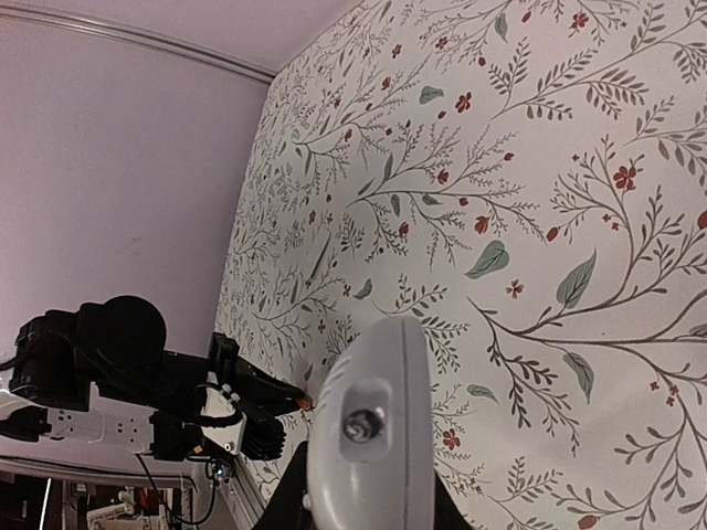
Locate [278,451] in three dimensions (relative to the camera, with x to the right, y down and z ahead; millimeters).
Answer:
(-59, 145, 264)

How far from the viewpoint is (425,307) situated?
0.851 ft

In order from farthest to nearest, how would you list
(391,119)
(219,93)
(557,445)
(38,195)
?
1. (219,93)
2. (38,195)
3. (391,119)
4. (557,445)

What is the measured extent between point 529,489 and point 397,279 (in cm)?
17.9

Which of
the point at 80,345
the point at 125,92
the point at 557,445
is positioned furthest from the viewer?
the point at 125,92

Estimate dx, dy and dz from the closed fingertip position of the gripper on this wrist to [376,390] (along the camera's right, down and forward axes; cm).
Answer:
(0.2, -3.4, -3.9)

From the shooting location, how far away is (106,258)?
68.4 cm

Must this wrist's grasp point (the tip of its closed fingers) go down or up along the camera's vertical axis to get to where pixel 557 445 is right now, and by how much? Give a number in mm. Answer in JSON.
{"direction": "down", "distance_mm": 39}

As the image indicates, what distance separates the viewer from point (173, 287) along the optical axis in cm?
76.6

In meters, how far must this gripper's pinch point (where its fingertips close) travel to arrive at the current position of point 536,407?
0.126

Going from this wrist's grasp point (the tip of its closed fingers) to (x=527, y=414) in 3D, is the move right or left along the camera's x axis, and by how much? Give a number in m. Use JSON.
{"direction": "right", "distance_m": 0.091}

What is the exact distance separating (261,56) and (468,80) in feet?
2.105

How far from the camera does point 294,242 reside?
475 mm

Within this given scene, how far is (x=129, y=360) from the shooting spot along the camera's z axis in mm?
224

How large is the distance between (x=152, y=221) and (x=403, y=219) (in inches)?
25.33

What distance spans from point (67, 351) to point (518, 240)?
35.4 centimetres

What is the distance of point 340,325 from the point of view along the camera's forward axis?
34.9 cm

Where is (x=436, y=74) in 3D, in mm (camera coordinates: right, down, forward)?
(70, -162, 290)

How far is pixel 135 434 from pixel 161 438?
47mm

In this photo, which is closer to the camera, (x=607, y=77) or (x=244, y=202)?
(x=607, y=77)

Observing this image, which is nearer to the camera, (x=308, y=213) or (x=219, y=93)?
(x=308, y=213)

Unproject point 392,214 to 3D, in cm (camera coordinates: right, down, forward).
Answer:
(3.1, -4.1, 31.0)

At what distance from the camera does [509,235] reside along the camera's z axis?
209 millimetres

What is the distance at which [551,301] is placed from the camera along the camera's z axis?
0.179 m

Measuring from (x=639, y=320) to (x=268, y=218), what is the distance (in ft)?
1.710

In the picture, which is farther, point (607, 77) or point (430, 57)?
point (430, 57)

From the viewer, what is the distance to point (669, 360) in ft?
0.395
